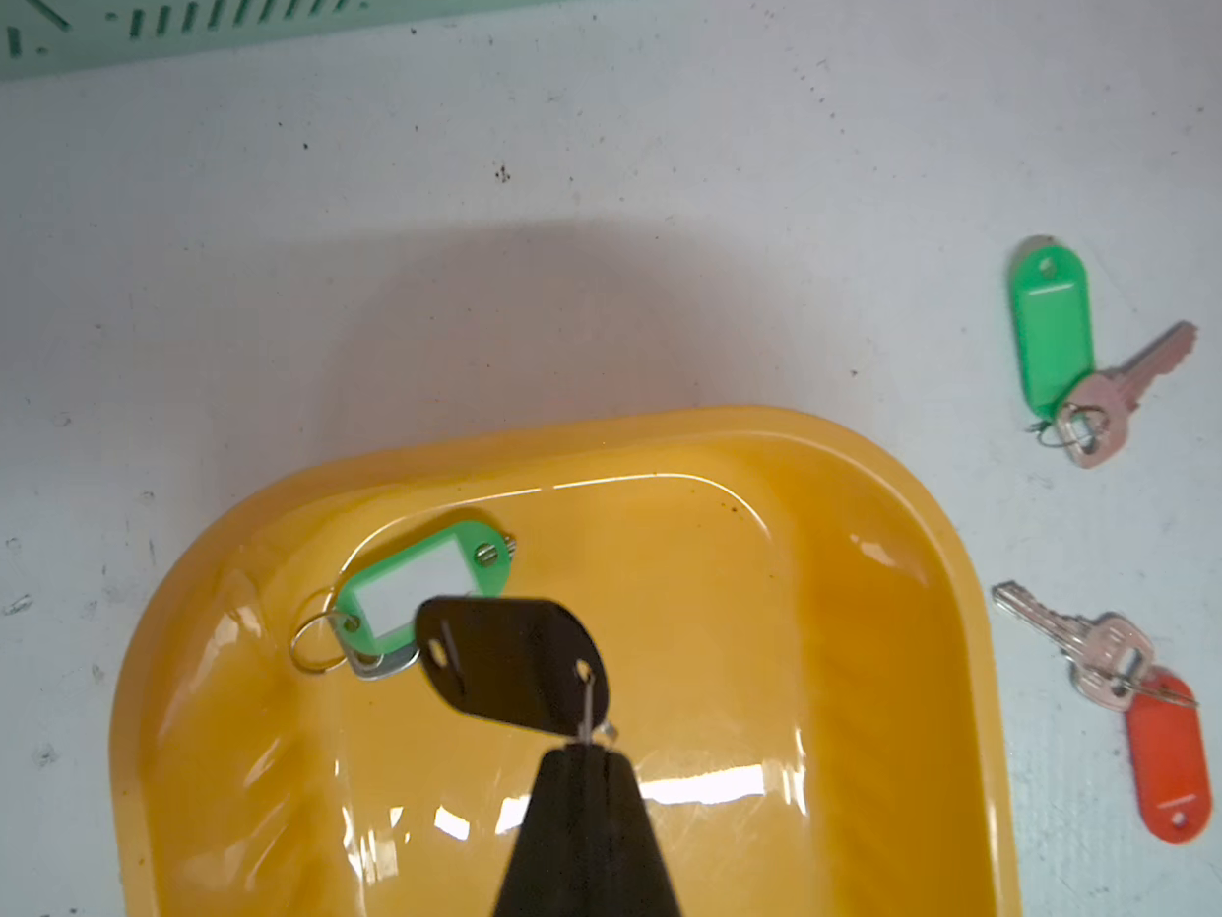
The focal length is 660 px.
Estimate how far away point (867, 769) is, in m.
0.174
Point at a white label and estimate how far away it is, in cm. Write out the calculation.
Pixel: (439, 571)
Edges: (361, 615), (467, 561)
Size in pixels = √((467 − 361)² + (615 − 561)²) = 119 px
True size ≈ 3.1 cm
Depth = focal length × true size / size in pixels = 660 × 3.1 / 119 = 17.2 cm
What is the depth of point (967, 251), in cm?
19.3
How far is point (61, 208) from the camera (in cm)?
17.4
